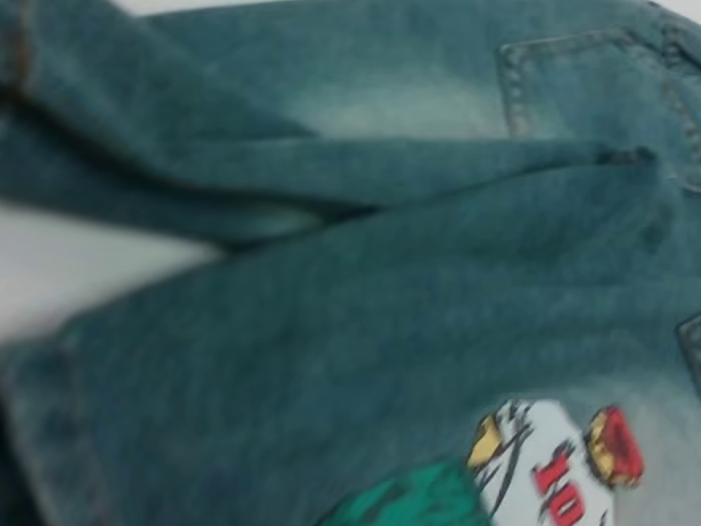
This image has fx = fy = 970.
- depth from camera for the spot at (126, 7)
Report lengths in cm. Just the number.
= 28.4
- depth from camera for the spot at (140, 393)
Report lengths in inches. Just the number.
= 8.7
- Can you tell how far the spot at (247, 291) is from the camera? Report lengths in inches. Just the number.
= 9.9
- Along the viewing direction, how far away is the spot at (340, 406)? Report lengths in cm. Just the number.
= 25.7
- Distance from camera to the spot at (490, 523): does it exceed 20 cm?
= Yep
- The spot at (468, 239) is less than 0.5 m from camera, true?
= Yep
